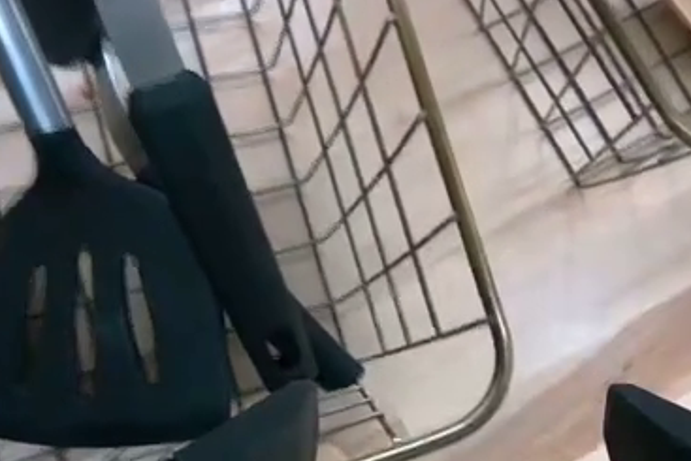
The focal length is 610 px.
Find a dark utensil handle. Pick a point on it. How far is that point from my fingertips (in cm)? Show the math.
Where the fingertips would meet: pixel (461, 416), depth: about 11.0 cm
Dark utensil handle: pixel (172, 106), depth: about 18.9 cm
Forward = object depth - fingertip depth = 18.9 - 11.0 = 7.9 cm
Right of the fingertips: about -8.3 cm
Down from the fingertips: about -8.3 cm
Total distance = sqrt(forward^2 + right^2 + down^2) = sqrt(7.9^2 + (-8.3)^2 + (-8.3)^2) = 14.1 cm
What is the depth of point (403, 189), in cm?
29.0
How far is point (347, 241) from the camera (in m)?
0.283
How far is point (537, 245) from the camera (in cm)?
29.7
